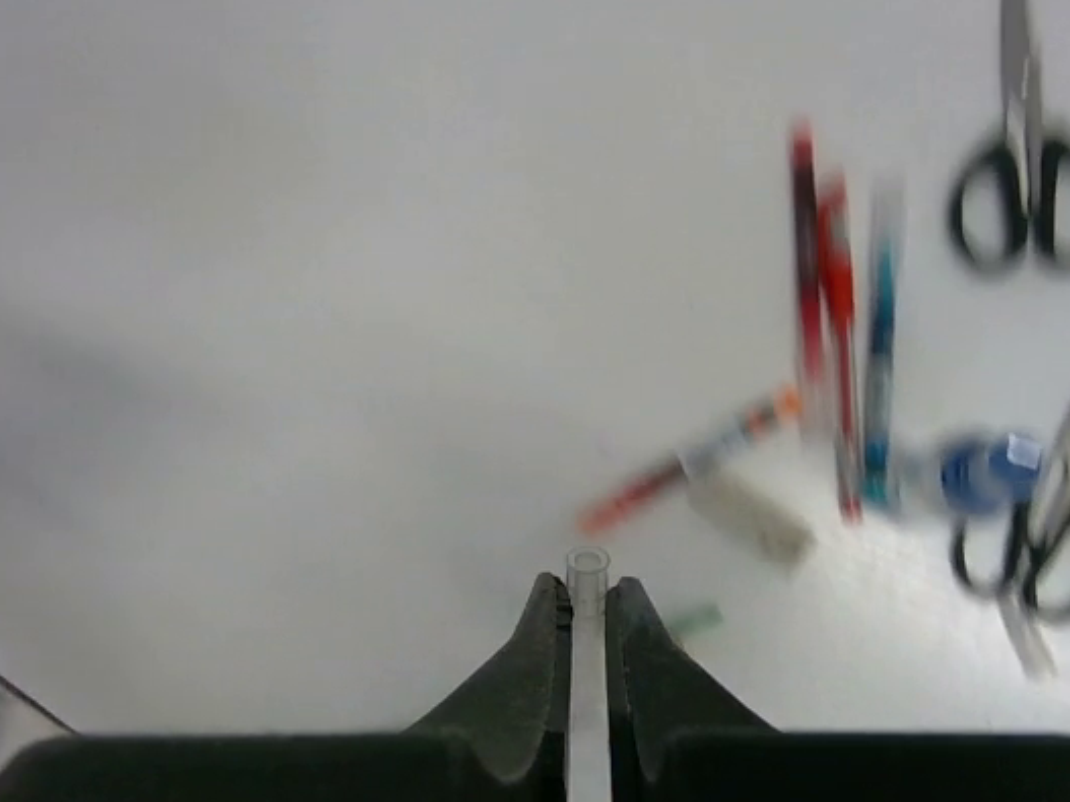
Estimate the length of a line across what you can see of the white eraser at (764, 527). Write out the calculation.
Actual size: about 5.3 cm
Endpoints: (699, 484), (804, 554)
Size in pixels = sqrt((804 - 699)^2 + (554 - 484)^2) = 126 px
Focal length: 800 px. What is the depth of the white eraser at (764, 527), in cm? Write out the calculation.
Distance = focal length * actual size / size in pixels = 800 * 5.3 / 126 = 33.7 cm
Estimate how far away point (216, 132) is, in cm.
42.6
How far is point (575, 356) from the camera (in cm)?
37.4
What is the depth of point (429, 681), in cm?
37.4
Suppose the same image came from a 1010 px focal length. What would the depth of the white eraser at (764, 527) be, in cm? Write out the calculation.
Distance = focal length * actual size / size in pixels = 1010 * 5.3 / 126 = 42.5 cm
